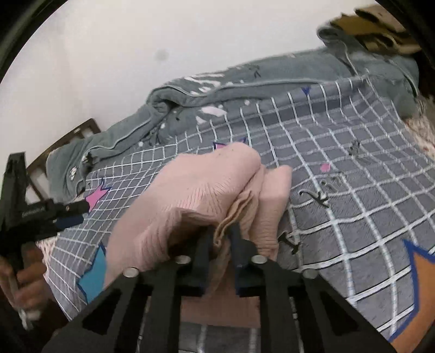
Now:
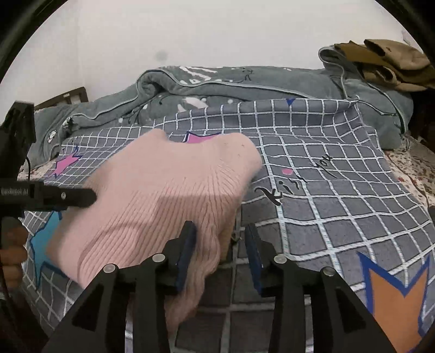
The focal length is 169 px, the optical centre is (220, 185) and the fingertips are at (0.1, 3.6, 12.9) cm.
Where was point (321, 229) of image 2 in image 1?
[369, 222]
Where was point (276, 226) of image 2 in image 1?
[330, 229]
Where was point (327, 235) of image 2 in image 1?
[375, 226]
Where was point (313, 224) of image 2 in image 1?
[361, 218]
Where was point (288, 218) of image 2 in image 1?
[339, 218]
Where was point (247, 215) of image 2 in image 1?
[301, 221]
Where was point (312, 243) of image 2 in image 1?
[363, 238]
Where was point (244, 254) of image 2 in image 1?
[309, 260]
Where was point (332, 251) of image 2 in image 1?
[381, 242]
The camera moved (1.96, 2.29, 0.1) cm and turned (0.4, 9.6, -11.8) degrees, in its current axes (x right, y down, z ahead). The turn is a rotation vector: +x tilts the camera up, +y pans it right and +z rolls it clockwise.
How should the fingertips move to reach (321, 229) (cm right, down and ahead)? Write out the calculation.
In image 1: (369, 222)
Lens distortion: too large to triangulate
Depth ≈ 13.3 cm
Right of the camera ≈ 9.5 cm
Down from the camera ≈ 4.1 cm
From the fingertips = (right, down, depth) - fingertips = (9.5, 4.1, 13.3) - (0.1, 3.6, 12.9) = (9.4, 0.5, 0.4) cm
Is that point where the fingertips would close? no
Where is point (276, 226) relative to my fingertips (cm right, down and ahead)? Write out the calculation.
In image 1: (330, 229)
Lens distortion: too large to triangulate
Depth ≈ 14.3 cm
Right of the camera ≈ 5.0 cm
Down from the camera ≈ 3.7 cm
From the fingertips = (right, down, depth) - fingertips = (5.0, 3.7, 14.3) - (0.1, 3.6, 12.9) = (4.9, 0.1, 1.4) cm
Is that point where the fingertips would close? maybe
